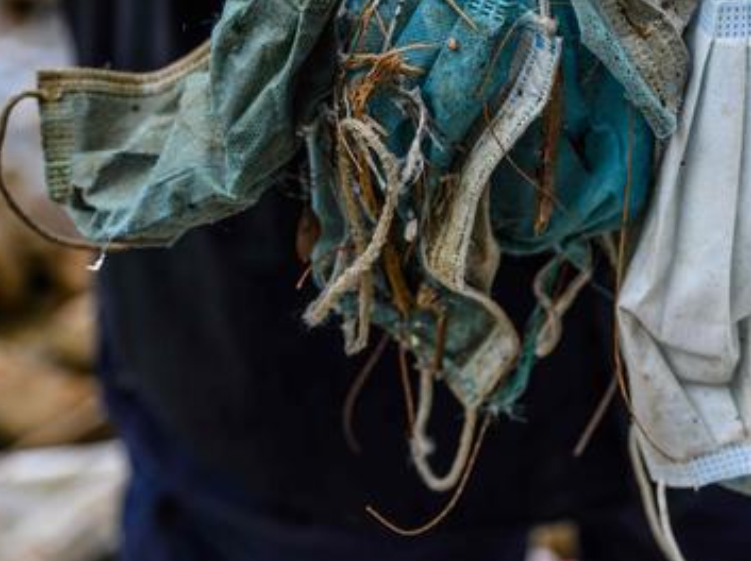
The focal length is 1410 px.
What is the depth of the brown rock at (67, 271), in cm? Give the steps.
Opposite edges: (41, 259), (90, 259)
Actual span ≈ 13.3 cm
Span in pixels = 90 - 41 = 49 px
Depth = focal length × actual span / span in pixels = 1410 × 13.3 / 49 = 382.7 cm
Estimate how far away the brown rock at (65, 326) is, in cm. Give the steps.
Opposite edges: (81, 293), (81, 370)
Actual span ≈ 19.2 cm
Span in pixels = 370 - 293 = 77 px
Depth = focal length × actual span / span in pixels = 1410 × 19.2 / 77 = 351.6 cm
